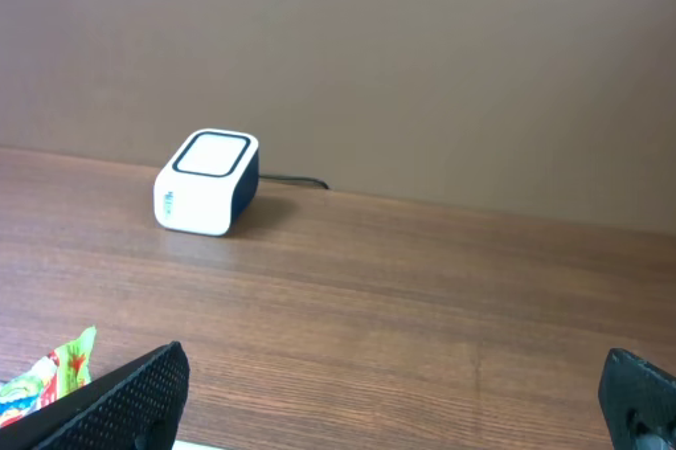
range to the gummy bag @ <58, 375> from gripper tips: 28 centimetres
